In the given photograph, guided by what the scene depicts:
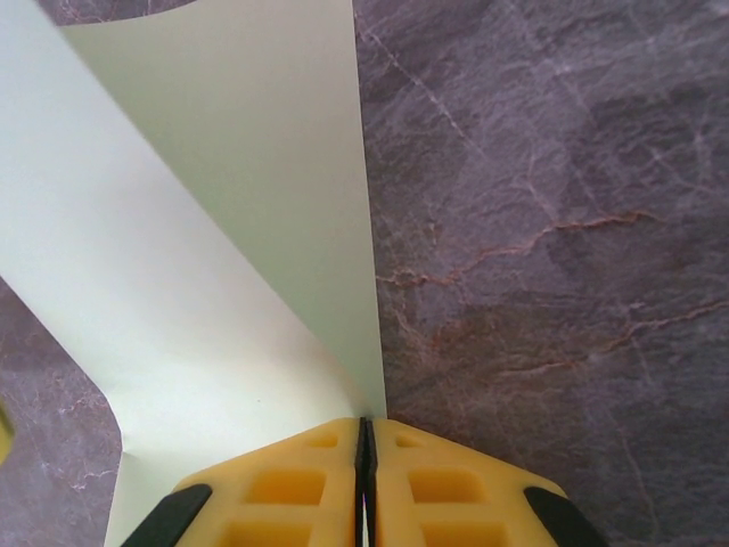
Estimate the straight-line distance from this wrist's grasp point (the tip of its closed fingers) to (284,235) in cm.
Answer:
4.6

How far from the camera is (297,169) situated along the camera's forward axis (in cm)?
9.1

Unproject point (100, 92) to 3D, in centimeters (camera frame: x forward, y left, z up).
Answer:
(12.1, 7.3, 4.8)

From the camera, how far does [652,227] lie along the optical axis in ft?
0.204

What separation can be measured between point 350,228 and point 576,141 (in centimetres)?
4.2

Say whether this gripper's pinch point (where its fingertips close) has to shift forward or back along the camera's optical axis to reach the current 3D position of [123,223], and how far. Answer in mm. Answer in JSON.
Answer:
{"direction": "forward", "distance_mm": 32}

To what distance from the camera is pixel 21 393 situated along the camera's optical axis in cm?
18.3

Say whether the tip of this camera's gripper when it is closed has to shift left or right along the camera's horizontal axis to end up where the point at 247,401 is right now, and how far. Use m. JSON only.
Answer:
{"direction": "left", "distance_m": 0.031}

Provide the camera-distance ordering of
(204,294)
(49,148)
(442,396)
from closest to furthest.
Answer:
(442,396), (204,294), (49,148)

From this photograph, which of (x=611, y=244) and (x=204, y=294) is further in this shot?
(x=204, y=294)

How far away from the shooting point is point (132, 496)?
0.491 ft

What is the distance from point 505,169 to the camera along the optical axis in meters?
0.071

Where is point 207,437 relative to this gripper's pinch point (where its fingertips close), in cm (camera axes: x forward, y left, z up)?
(2.9, 4.5, -1.1)

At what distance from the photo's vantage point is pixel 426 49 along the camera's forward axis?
0.074 metres

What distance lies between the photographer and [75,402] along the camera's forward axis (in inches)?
6.28

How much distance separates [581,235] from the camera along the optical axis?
6.7 centimetres

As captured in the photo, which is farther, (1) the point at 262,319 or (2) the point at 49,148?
(2) the point at 49,148

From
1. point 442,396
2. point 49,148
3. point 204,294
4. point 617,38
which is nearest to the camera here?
point 617,38

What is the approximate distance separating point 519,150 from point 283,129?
47mm

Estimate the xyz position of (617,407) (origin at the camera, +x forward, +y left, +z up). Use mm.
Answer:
(68, -39, -21)

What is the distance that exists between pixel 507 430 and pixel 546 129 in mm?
51

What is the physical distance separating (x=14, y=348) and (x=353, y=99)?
0.597 ft

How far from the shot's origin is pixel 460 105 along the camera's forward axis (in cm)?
7.2

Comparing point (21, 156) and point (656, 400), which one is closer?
point (656, 400)

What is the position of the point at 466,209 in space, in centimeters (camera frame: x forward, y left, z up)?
(7.5, -1.6, 1.0)

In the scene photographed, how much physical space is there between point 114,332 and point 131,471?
4.9 cm

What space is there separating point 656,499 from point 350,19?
0.094m
